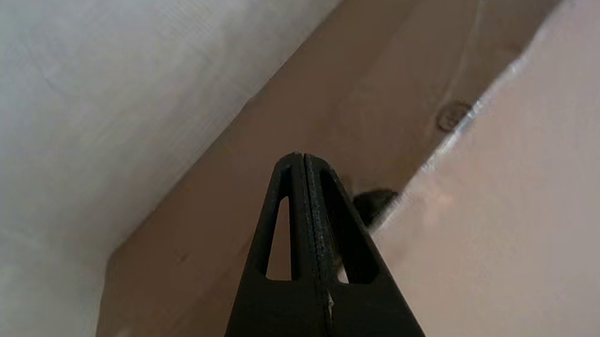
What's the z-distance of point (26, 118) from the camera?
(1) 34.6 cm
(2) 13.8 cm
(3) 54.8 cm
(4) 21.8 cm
4
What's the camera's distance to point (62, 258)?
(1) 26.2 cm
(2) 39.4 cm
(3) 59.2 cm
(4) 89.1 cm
1
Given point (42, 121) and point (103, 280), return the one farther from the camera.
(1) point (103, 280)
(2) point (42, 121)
1
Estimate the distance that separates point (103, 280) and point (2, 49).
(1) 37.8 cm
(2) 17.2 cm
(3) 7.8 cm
2
